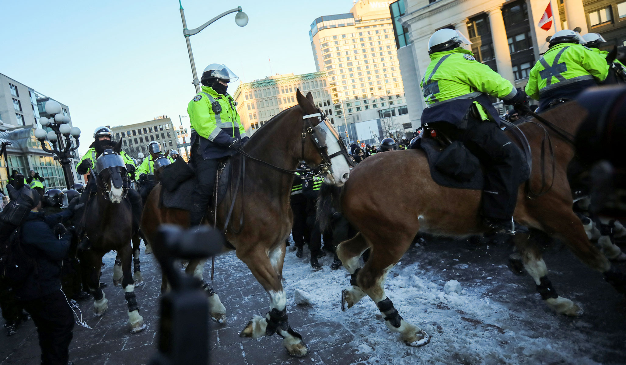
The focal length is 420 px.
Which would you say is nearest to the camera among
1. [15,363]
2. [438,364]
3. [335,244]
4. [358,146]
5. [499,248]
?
[438,364]

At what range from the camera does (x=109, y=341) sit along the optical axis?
5730mm

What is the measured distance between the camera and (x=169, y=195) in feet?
17.0

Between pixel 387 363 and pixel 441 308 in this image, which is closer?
pixel 387 363

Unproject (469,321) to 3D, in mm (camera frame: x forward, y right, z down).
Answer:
(4324, 1607, 1427)

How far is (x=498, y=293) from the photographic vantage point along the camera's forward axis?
492 cm

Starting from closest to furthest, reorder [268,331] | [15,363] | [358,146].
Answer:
1. [268,331]
2. [15,363]
3. [358,146]

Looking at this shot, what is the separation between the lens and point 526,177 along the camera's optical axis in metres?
4.11

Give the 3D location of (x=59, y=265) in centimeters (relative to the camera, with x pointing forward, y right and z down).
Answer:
(478, -288, 94)

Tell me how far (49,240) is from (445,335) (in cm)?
428

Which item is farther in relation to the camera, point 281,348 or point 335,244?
point 335,244

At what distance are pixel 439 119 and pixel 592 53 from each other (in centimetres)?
281

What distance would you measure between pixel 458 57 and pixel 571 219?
1.95 meters

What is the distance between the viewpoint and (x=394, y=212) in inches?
165

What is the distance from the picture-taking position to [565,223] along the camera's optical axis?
13.4 feet

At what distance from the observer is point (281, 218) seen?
4.71 metres

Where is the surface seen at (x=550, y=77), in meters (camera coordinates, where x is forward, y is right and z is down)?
(5.64, 3.19, -1.41)

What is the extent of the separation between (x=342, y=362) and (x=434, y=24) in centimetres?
5411

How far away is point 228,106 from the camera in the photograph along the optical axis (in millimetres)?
5172

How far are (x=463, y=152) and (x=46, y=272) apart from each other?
452cm

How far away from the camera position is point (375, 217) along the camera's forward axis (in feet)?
14.1

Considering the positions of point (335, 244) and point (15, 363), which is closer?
point (15, 363)

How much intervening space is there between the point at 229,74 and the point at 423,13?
52.8 m
